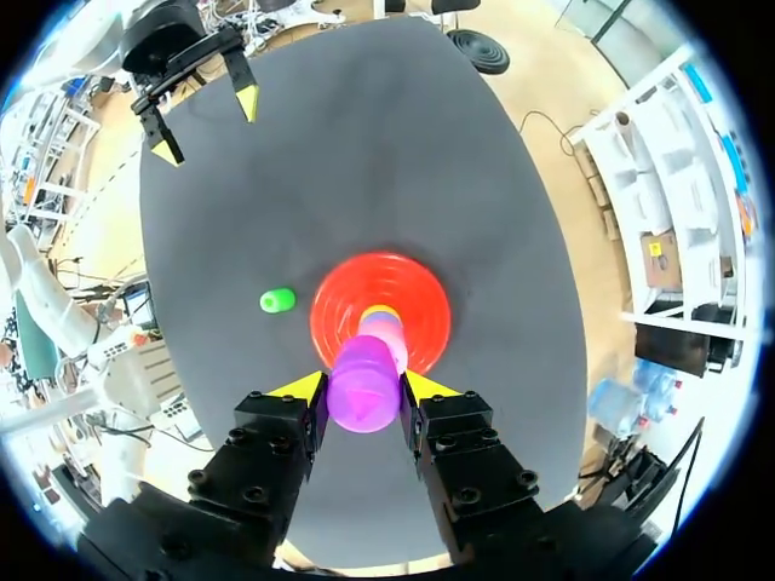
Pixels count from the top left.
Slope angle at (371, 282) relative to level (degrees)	3
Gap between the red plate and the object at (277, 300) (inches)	1.0
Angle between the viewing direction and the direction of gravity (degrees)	2
